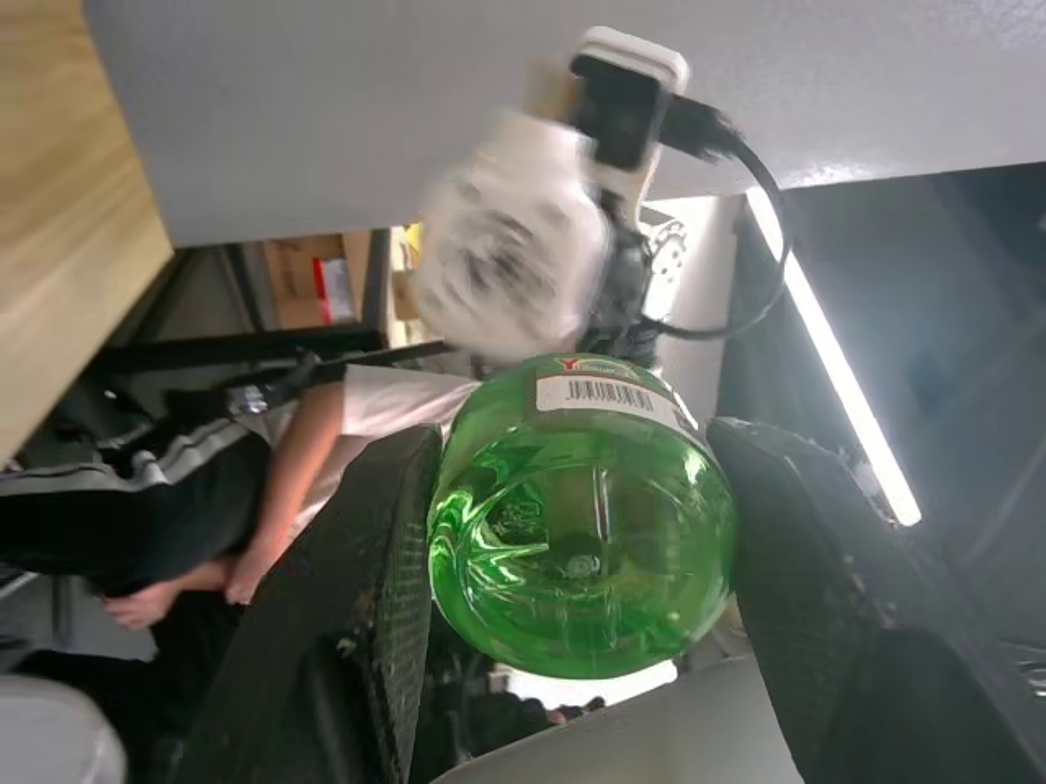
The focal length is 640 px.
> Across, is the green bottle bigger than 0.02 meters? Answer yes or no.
yes
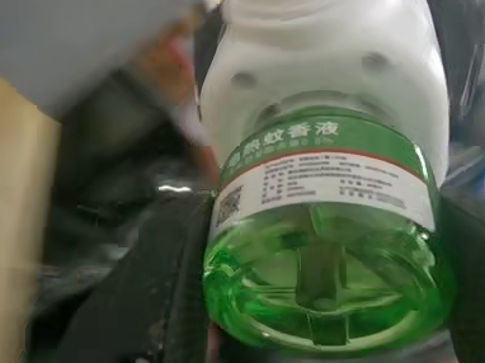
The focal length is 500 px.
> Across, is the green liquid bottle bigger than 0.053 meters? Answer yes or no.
no
